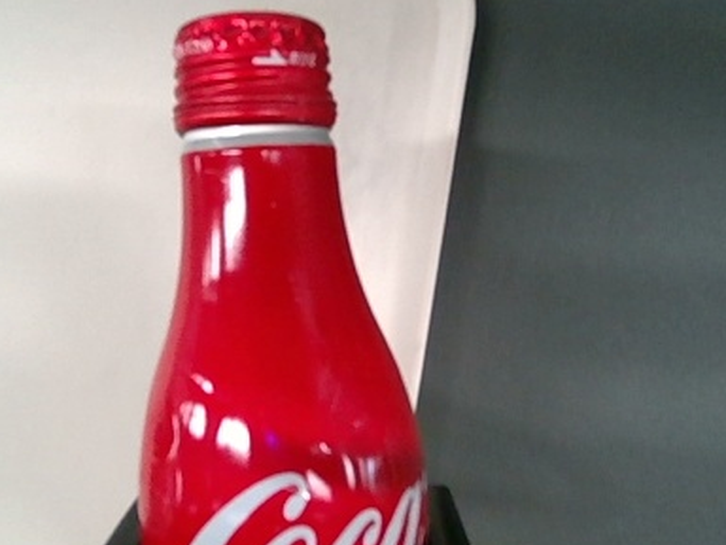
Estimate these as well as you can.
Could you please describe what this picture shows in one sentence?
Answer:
A shiny red Coca-Cola bottle with a red screw cap is seen in front of a cream-coloured surface with a rounded corner, with a dark grey area to the right.
what depth is point [23, 328] at
Answer:
The camera depth at point [23, 328] is 244 millimetres.
Please report how much more distance separates the camera from point [129, 29] than from the coke bottle at [280, 441].
Answer:
From the camera, point [129, 29] is more distant than the coke bottle at [280, 441] by 123 millimetres.
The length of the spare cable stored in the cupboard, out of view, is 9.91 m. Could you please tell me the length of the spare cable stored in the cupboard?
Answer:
9.91 m
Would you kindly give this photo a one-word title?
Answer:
Bottle
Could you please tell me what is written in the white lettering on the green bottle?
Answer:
The bottle is actually red, and its partly visible white lettering appears to be the Coca-Cola logo.
